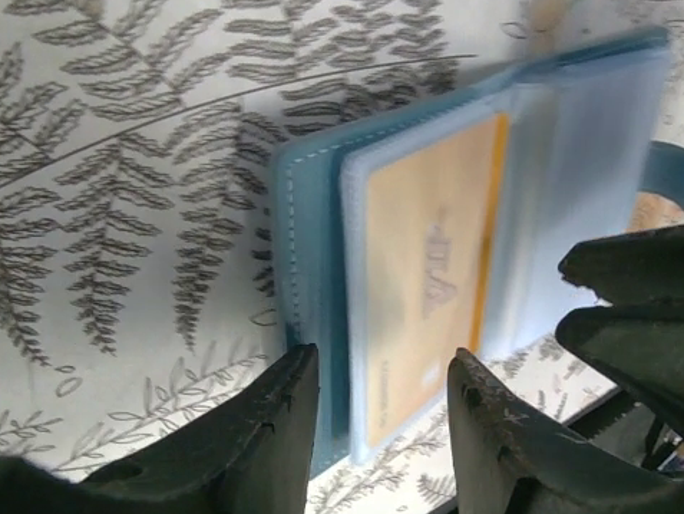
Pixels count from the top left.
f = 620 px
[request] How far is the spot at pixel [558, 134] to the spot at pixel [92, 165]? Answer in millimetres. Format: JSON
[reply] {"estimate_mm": 121}
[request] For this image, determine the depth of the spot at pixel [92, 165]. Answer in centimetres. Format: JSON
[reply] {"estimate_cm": 11.2}
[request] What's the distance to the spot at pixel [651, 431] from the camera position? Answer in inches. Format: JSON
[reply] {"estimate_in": 15.8}
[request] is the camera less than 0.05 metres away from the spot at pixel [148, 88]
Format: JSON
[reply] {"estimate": false}
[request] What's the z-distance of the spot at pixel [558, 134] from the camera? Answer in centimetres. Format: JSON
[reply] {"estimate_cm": 17.0}
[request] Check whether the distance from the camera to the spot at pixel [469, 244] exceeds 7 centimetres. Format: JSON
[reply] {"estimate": true}
